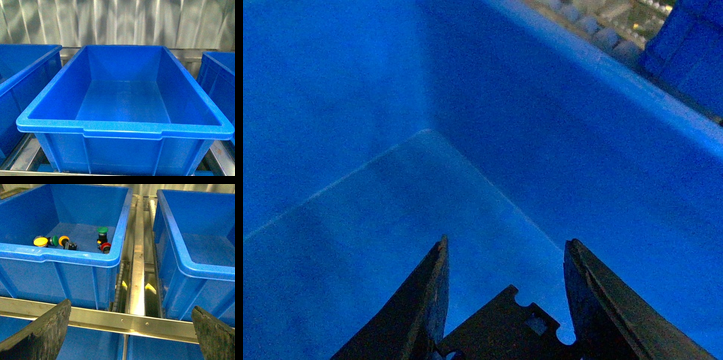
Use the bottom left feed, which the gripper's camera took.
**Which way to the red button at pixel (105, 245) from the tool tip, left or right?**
left

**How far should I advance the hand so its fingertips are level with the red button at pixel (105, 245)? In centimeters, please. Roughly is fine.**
43 centimeters

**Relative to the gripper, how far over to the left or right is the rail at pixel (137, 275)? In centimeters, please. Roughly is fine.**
4 centimeters right

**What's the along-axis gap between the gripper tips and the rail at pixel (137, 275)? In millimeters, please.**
250 millimeters

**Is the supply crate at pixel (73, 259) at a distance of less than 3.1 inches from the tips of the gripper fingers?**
no

